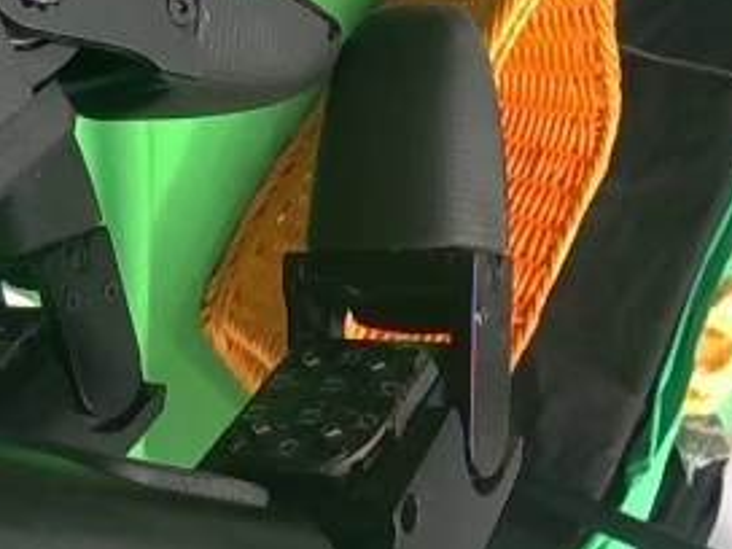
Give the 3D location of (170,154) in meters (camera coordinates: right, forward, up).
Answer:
(-0.074, 0.395, 0.045)

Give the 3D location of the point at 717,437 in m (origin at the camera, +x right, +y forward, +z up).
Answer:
(0.360, 1.070, -0.168)

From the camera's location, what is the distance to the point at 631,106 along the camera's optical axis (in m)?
1.119

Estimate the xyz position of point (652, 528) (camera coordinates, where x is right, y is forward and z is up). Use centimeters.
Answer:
(24.2, 87.8, -21.5)

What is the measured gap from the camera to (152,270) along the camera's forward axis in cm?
40.5

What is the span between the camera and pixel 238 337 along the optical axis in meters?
0.428

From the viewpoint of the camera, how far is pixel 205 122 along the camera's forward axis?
0.408 meters

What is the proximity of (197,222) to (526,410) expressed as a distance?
62.7cm

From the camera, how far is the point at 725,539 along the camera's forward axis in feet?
6.102

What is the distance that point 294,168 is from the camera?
448 mm

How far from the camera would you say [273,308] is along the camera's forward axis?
41.8cm

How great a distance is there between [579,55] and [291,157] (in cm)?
20.3

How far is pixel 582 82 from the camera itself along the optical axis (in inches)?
23.09

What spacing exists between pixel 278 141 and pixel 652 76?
0.768 metres

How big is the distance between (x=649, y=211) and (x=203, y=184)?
72.4 cm

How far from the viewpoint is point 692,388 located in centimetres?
104.9

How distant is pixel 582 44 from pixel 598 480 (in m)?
0.490
